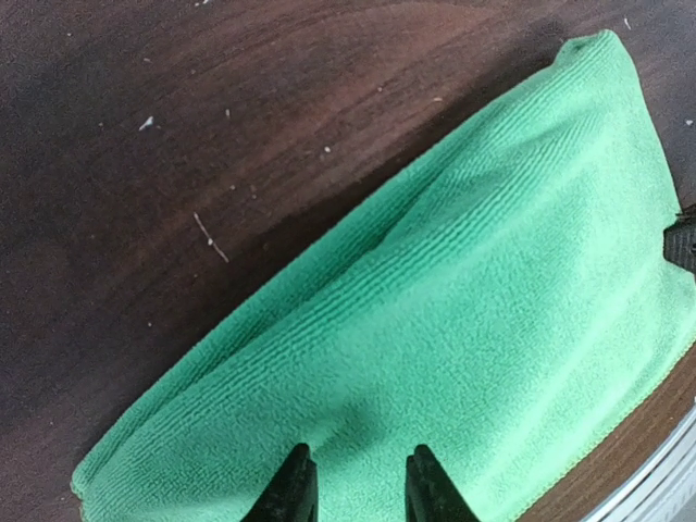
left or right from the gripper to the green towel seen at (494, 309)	Right
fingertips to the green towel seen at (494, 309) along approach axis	1.2 in
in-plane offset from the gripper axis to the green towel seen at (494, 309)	Right 1.6 in / up 1.2 in
